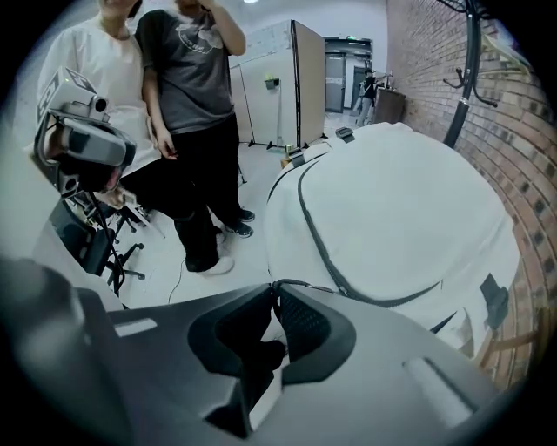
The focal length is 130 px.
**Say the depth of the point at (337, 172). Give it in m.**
Approximately 0.181 meters.

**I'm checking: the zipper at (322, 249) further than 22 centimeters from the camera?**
No

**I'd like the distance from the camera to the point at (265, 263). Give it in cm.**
89.1 centimeters or so.

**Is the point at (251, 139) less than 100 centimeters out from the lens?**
No

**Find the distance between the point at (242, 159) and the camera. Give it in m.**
It's 1.936 meters away.

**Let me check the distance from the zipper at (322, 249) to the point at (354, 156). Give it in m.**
Approximately 0.164 meters.

